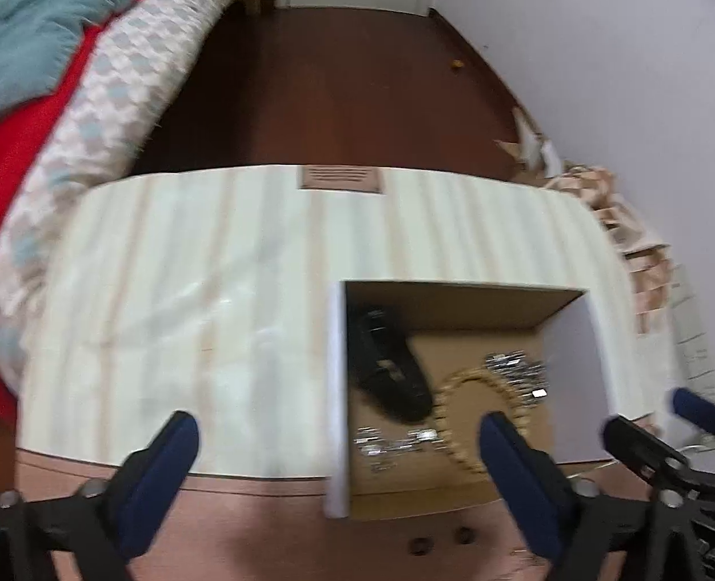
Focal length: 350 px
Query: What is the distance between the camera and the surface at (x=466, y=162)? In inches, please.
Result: 39.9
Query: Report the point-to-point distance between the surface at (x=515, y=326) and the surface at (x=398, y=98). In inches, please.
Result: 44.5
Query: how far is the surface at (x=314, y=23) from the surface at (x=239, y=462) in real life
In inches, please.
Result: 76.5
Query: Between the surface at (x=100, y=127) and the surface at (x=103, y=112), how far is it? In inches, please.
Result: 1.2
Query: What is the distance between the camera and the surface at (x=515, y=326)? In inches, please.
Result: 10.0
